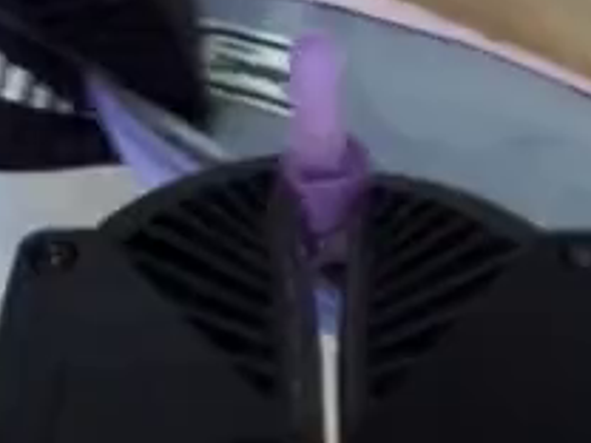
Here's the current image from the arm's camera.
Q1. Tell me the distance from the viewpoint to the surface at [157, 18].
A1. About 20.5 cm

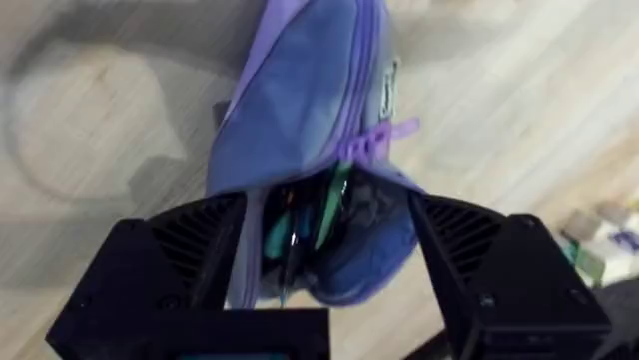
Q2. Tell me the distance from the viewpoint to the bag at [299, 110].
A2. About 18.8 cm

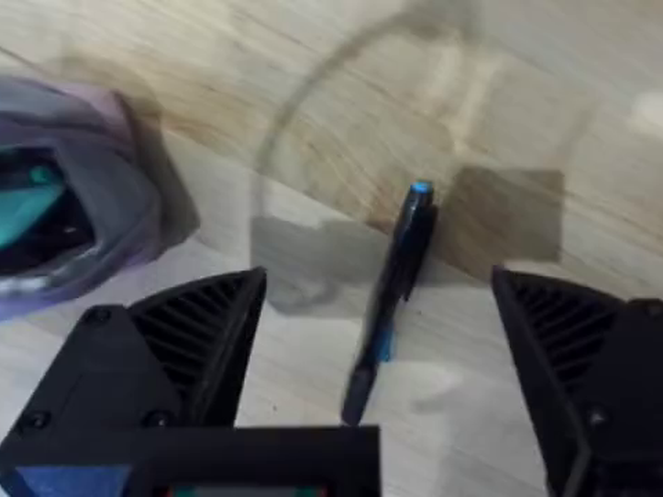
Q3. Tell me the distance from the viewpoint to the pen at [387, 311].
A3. About 23.5 cm

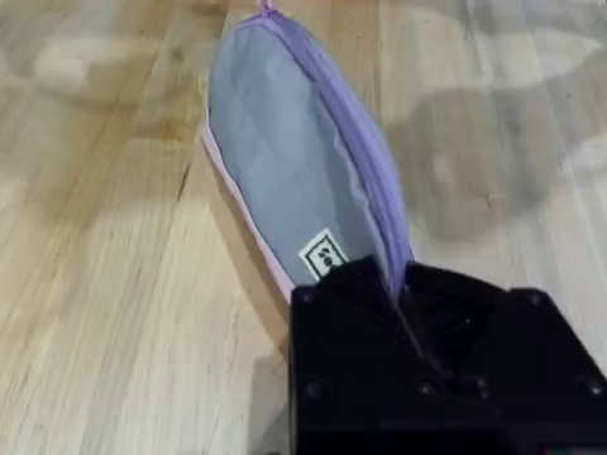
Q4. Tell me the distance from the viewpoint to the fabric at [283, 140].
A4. About 22.2 cm

